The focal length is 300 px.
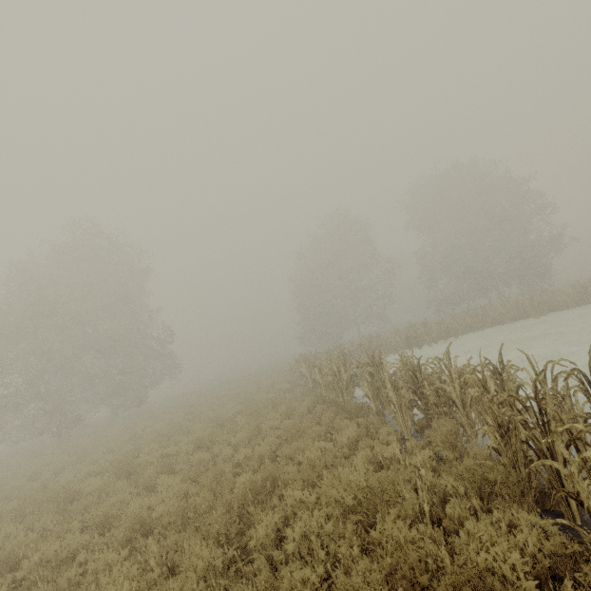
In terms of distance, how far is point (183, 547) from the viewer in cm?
477

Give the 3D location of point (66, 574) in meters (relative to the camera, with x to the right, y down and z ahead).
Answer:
(-3.61, 4.41, 4.87)

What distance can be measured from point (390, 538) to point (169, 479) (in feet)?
18.7

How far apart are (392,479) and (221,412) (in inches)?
443

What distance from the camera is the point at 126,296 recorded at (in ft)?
89.6

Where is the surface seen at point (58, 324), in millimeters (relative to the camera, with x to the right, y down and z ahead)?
(-18160, 2226, 23478)

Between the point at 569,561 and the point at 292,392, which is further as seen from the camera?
the point at 292,392

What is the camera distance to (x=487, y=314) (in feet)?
74.6

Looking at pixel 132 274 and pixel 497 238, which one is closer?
pixel 132 274

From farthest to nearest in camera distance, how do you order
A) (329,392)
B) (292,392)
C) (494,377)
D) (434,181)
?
(434,181)
(292,392)
(329,392)
(494,377)

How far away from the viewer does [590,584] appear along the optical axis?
2495 mm

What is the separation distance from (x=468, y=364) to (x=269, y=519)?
5124 mm

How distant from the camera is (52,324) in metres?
22.4

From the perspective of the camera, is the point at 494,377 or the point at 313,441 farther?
the point at 313,441

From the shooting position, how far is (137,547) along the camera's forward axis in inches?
206

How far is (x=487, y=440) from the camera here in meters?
6.21

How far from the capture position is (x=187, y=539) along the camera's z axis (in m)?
5.09

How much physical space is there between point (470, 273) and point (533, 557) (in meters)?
33.8

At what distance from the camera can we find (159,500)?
6.60 metres

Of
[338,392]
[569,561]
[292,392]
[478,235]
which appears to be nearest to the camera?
[569,561]
